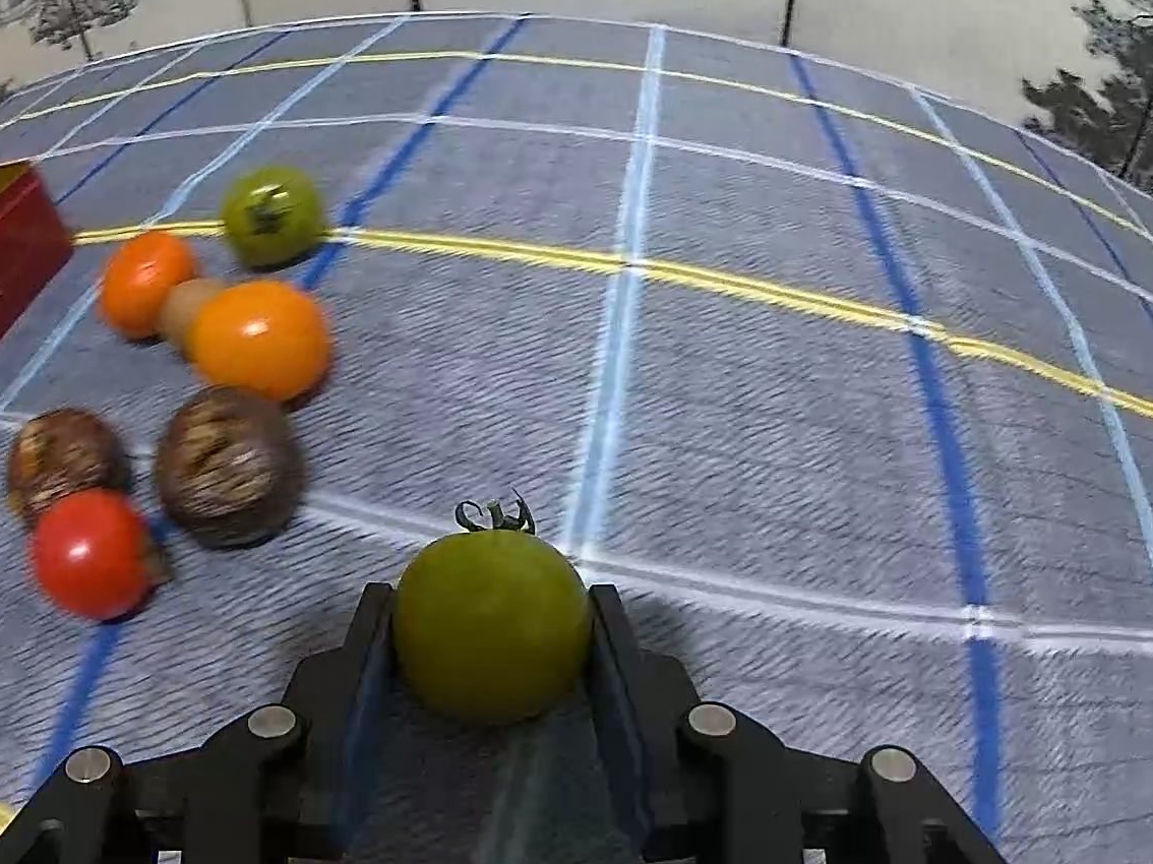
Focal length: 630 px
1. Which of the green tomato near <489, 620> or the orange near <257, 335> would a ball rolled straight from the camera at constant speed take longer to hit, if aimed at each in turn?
the orange
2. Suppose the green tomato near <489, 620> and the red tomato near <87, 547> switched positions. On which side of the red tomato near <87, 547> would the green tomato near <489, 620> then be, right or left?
left
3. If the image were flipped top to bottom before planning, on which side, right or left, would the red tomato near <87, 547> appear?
left
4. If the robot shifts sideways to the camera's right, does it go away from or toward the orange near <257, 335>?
away from
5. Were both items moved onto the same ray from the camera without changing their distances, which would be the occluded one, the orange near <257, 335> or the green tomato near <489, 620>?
the orange
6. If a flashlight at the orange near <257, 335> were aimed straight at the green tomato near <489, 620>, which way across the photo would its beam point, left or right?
right
